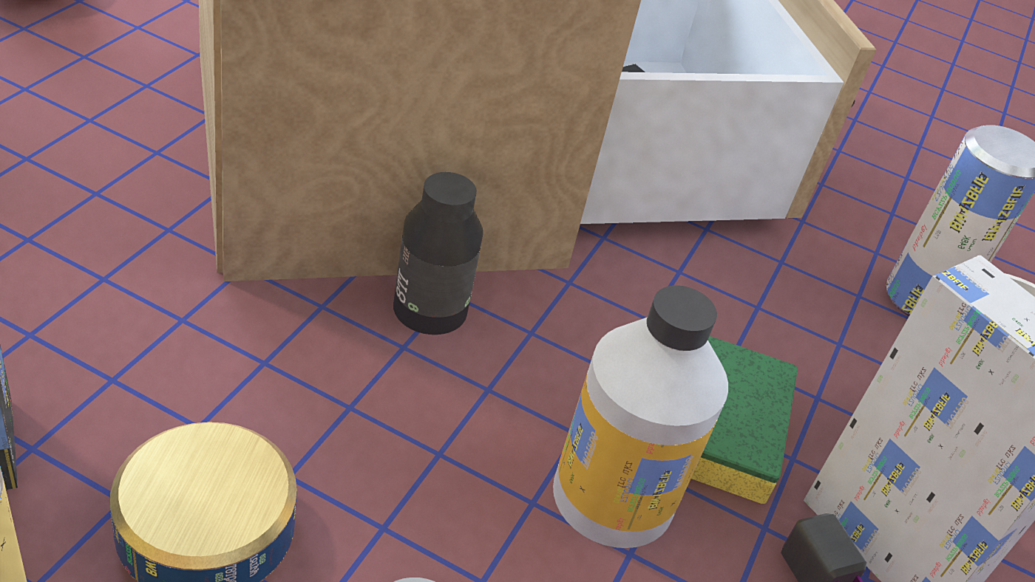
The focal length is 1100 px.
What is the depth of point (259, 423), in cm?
59.5
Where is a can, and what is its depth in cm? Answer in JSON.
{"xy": [967, 210], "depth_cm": 69.3}
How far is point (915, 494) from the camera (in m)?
0.551
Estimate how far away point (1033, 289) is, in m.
0.620
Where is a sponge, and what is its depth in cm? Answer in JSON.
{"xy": [749, 424], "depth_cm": 62.1}
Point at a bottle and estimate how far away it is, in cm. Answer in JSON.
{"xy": [642, 422], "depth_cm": 51.1}
